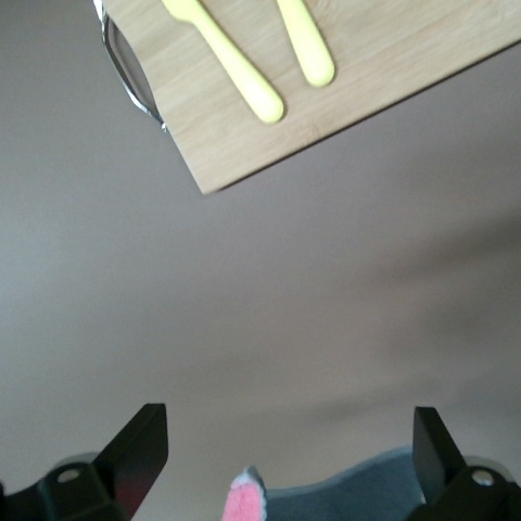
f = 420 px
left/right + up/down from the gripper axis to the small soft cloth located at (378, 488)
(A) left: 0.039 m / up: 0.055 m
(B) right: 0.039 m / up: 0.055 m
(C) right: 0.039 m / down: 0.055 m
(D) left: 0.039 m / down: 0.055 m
(C) right: 0.039 m / down: 0.055 m
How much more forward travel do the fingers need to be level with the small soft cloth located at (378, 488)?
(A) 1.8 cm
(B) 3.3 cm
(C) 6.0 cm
(B) 3.3 cm
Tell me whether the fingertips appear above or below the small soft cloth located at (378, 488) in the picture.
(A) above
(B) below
(A) above
